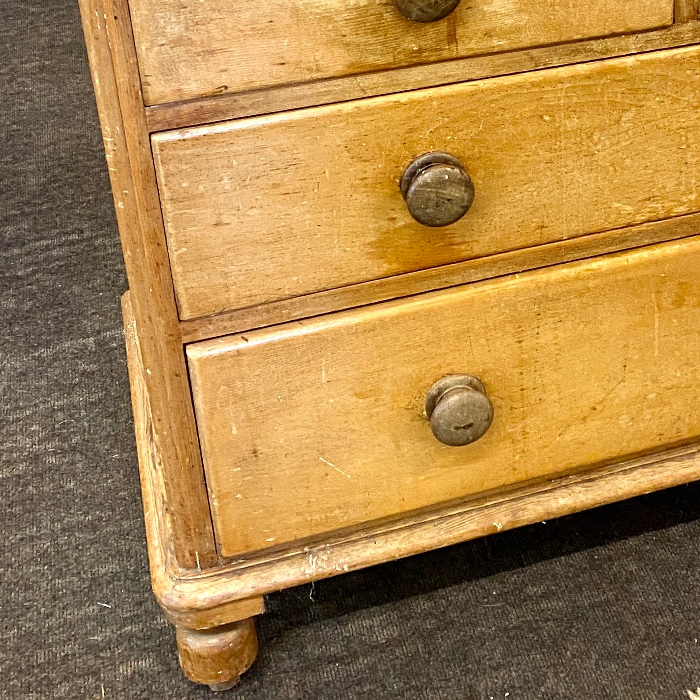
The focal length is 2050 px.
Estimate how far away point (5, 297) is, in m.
2.566
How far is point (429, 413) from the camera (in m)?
1.922
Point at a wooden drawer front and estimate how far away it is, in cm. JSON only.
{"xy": [618, 143], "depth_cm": 189.3}
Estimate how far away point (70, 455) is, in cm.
228.2
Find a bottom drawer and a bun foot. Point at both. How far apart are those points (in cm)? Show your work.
Bottom drawer: pixel (631, 354), depth ≈ 198.7 cm
Bun foot: pixel (218, 653), depth ≈ 195.9 cm
Difference across the image ≈ 48.7 cm
Depth difference = 198.7 - 195.9 = 2.8 cm
Total distance = √(difference across the image² + depth difference²) = √(48.7² + 2.8²) = 48.8 cm
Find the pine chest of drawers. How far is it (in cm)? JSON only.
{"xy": [590, 85], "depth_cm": 185.8}
